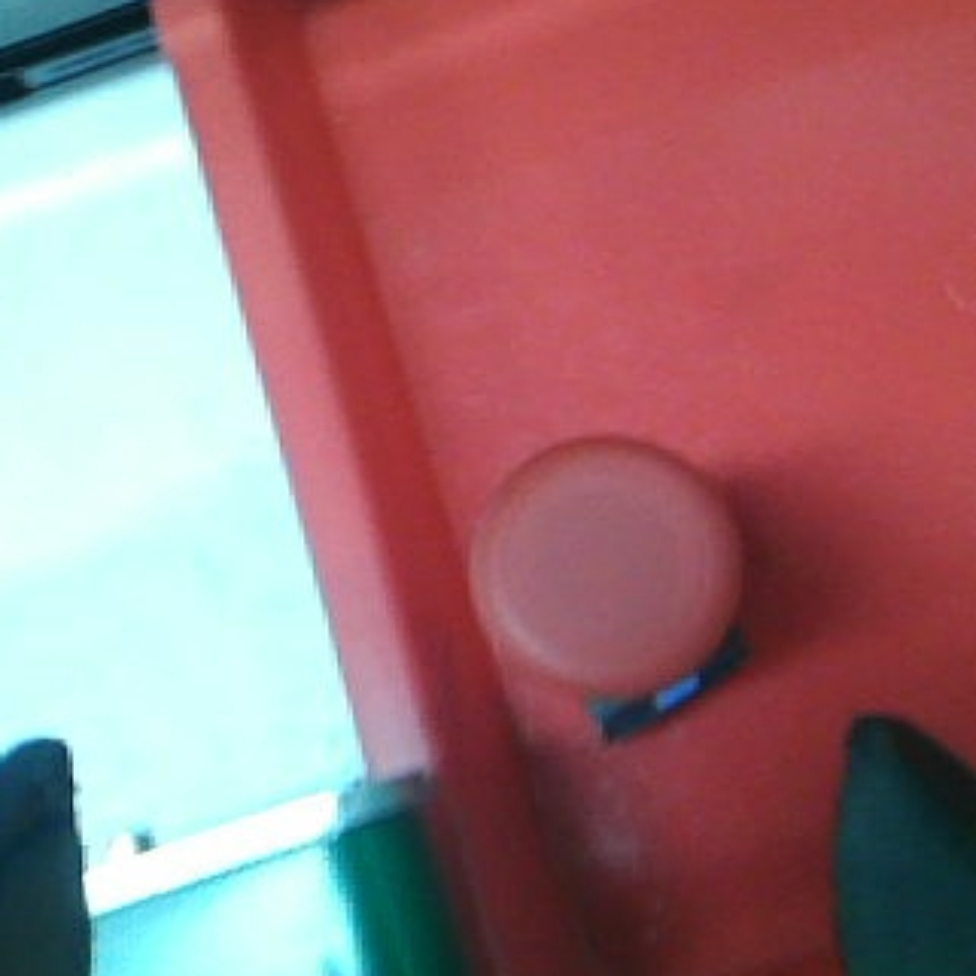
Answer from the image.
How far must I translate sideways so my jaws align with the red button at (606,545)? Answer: 18 mm to the right.
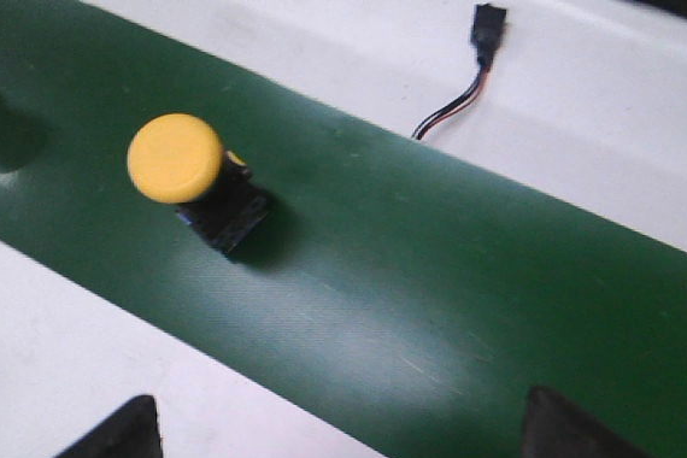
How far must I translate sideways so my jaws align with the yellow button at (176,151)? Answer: 66 mm to the left.
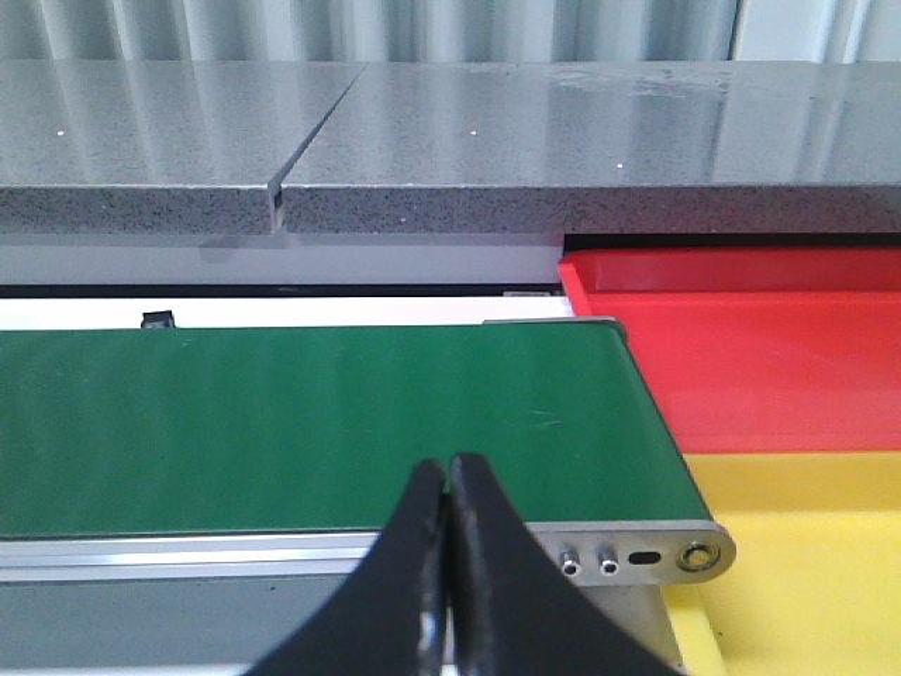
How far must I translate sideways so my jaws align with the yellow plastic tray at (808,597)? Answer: 154 mm to the right.
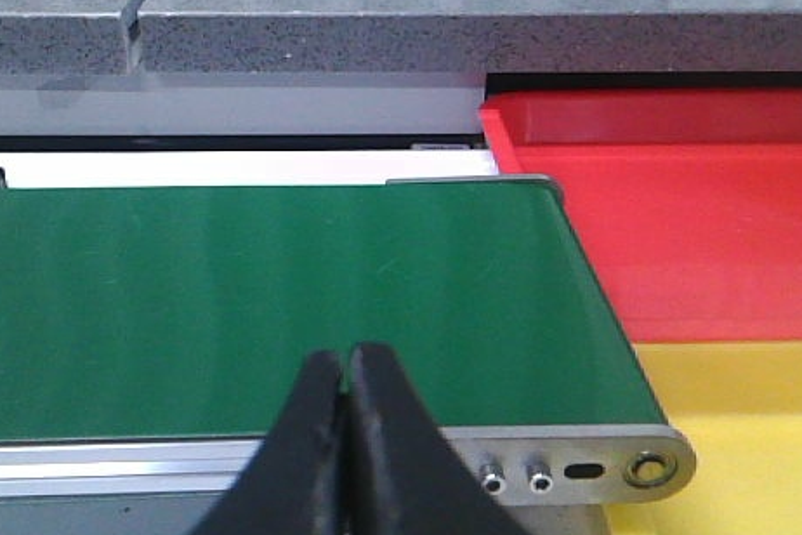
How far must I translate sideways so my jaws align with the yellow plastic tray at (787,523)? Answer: 152 mm to the right.
